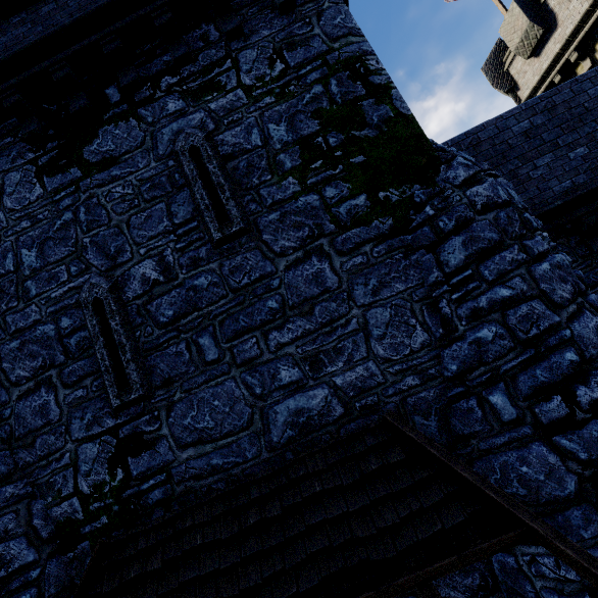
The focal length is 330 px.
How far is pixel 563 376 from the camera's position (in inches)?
145

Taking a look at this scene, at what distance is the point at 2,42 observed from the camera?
5.87 m

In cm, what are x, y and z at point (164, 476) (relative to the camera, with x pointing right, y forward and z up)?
(-189, 469, -251)

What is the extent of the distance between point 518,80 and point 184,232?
56.7 ft

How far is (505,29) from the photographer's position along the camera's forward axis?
13254 millimetres

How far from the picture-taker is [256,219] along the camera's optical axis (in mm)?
5093

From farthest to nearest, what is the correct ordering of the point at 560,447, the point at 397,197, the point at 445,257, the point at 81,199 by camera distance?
1. the point at 81,199
2. the point at 397,197
3. the point at 445,257
4. the point at 560,447

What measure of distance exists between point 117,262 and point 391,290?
4325mm

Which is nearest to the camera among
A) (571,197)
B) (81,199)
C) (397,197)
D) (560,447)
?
(560,447)

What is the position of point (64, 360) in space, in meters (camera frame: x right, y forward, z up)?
(-3.66, 5.23, -0.97)

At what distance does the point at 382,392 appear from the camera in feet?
14.4

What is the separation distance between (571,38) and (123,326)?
17.2 meters

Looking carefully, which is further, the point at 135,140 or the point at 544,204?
the point at 544,204

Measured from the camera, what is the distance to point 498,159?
7416mm

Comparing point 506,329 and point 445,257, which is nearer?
point 506,329

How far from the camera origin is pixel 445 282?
4.47m

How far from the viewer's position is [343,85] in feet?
17.2

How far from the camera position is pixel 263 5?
18.8 ft

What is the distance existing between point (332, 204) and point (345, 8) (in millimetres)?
3624

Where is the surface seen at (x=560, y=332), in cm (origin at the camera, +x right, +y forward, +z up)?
(317, 386, -40)

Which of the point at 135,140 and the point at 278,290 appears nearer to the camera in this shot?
the point at 278,290

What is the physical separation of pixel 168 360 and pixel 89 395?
4.45ft

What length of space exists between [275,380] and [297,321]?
0.88m
